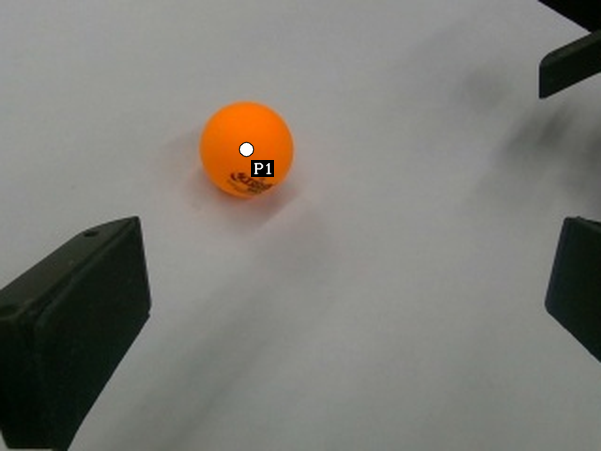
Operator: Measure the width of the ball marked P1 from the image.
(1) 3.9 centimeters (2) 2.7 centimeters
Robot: 1
